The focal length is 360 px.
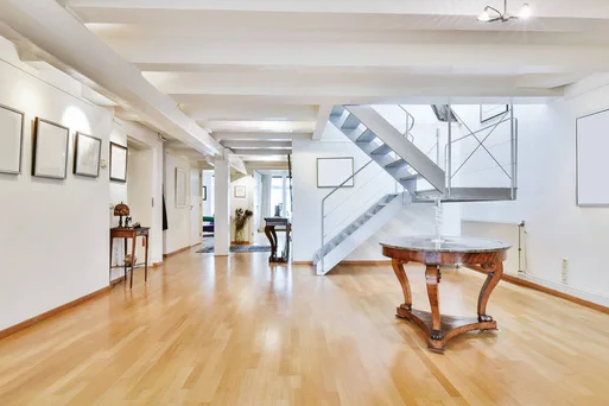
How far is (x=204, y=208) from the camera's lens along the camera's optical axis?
547 inches

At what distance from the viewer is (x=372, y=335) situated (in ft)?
9.50

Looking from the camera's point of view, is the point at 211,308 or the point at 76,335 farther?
the point at 211,308

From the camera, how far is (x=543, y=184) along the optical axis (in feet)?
14.6

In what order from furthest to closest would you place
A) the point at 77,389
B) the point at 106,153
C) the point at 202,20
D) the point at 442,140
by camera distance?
the point at 442,140
the point at 106,153
the point at 202,20
the point at 77,389

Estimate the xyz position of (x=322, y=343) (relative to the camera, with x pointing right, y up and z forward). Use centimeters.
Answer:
(13, -106, 272)

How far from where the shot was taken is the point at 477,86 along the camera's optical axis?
4087mm

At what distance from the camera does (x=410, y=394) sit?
196cm

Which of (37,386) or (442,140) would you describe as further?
(442,140)

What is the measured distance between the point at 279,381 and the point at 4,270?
2.38 metres

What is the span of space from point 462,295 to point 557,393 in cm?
231

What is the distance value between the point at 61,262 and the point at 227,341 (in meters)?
2.03

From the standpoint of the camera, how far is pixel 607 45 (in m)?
3.34

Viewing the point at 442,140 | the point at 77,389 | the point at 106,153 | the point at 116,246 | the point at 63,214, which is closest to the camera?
the point at 77,389

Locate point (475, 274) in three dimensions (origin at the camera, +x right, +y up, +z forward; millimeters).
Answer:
(2629, -1105, 5545)

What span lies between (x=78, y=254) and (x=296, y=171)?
377 cm

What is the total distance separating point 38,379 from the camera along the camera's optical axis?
7.11ft

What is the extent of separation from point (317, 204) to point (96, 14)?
15.4 feet

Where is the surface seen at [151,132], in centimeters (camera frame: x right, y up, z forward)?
(-264, 122, 628)

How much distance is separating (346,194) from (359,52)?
141 inches

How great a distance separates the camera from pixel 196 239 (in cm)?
992

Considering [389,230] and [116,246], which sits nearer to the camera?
[116,246]

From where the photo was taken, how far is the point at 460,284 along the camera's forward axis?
4.86 meters
